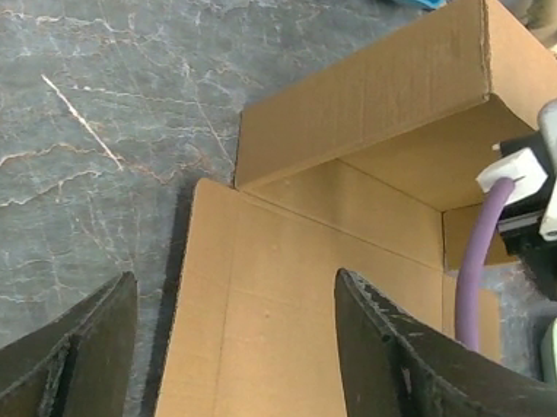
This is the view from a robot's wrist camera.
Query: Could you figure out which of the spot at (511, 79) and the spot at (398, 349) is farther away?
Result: the spot at (511, 79)
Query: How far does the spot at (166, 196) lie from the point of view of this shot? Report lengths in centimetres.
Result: 35cm
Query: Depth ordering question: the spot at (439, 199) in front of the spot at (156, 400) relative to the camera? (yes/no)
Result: no
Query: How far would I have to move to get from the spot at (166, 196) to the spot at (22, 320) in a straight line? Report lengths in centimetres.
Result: 11cm
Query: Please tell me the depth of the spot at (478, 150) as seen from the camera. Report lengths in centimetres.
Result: 42cm
